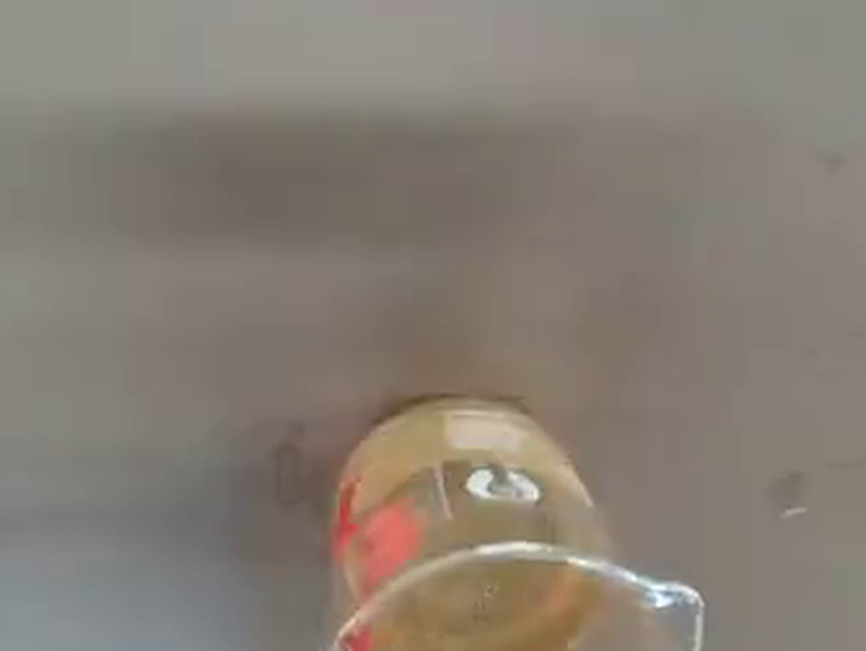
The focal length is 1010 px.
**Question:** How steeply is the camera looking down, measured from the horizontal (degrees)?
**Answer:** 71

